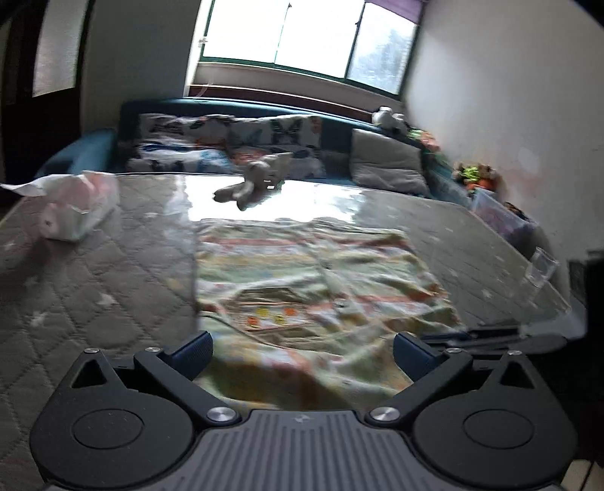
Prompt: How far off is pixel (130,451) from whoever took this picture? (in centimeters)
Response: 4 cm

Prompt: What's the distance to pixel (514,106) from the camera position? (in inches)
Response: 53 in

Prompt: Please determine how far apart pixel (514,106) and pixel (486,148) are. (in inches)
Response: 17 in

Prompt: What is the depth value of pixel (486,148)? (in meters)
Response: 1.68 m

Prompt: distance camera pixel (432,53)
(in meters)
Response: 1.97 m

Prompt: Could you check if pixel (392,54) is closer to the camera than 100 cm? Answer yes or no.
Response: No

